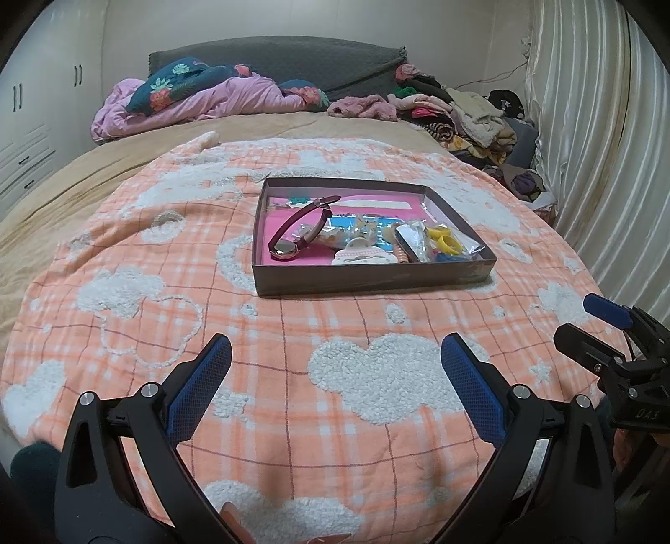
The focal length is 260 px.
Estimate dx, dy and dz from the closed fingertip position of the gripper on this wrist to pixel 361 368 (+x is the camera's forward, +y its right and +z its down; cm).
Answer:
(8.2, 2.4, 5.4)

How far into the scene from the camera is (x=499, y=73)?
4.639 ft

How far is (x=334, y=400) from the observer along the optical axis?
0.188 metres

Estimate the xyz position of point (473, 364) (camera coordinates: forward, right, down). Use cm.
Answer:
(8.2, 5.2, 3.7)

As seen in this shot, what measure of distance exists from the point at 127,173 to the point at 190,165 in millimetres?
231

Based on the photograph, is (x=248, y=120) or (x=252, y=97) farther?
(x=252, y=97)

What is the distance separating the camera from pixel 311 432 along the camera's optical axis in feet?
0.546

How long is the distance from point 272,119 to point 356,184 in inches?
36.65

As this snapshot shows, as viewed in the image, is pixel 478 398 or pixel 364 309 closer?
pixel 478 398

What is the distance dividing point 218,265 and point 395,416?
245 millimetres

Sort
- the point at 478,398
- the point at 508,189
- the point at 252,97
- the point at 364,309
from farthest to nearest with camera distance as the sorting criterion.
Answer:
the point at 508,189 → the point at 252,97 → the point at 364,309 → the point at 478,398

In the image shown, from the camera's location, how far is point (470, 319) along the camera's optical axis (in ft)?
0.866

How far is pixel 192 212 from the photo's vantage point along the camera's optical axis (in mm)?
342

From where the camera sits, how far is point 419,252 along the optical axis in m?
0.293

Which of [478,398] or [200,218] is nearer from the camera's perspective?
[478,398]

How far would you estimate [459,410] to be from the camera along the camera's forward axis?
184 mm

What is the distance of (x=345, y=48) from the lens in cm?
149.9

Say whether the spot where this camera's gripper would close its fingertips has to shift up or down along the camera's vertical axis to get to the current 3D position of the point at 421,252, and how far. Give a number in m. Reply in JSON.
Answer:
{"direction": "up", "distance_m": 0.051}

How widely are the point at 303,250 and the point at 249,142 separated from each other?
0.576 meters

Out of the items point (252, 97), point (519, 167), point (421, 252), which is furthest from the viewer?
point (519, 167)

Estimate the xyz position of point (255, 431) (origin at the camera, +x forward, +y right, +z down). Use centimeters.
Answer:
(15.9, -6.0, 12.5)

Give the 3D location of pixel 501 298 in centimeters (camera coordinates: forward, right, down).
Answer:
(28.9, 22.2, 4.3)

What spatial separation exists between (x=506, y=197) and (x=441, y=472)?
0.705m

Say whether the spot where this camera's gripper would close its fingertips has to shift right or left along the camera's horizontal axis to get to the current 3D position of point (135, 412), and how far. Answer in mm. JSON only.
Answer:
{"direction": "left", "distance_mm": 58}

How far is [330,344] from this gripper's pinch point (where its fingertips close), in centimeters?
10.1

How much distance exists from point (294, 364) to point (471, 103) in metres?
2.060

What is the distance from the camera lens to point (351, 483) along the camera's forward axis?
139 mm
